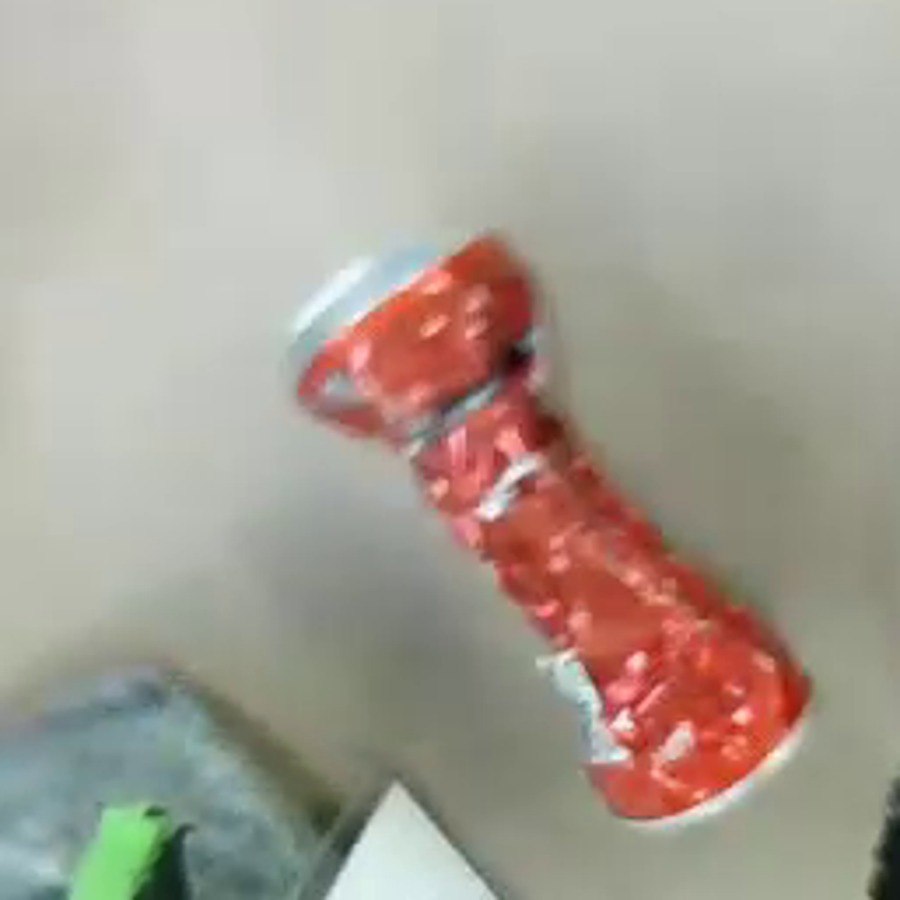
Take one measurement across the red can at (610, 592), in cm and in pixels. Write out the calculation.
True span ≈ 13.5 cm
Edge pixels: (358, 265), (758, 784)
Apparent span = √((758 − 358)² + (784 − 265)²) = 655 px
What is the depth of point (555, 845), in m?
0.30
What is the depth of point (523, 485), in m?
0.23
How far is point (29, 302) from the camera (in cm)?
26.9
